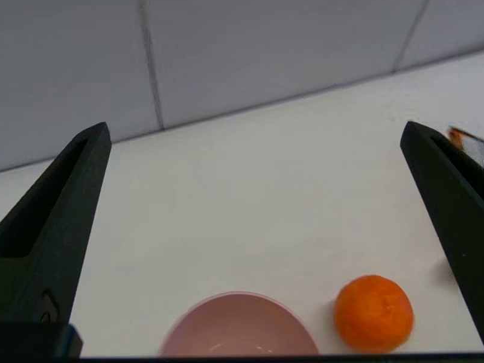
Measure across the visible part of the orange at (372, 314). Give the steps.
True size ≈ 7.7 cm
Edge pixels: (333, 314), (413, 314)
Size in the image = 413 − 333 = 80 px
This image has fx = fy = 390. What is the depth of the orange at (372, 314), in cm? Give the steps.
Depth = focal length × true size ÷ size in the image = 390 × 7.7 ÷ 80 = 37.5 cm
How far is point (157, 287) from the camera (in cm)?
44.6
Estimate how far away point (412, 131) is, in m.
0.118
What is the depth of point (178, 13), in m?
0.417
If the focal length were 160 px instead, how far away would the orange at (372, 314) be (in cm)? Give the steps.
Depth = focal length × true size ÷ size in the image = 160 × 7.7 ÷ 80 = 15.4 cm
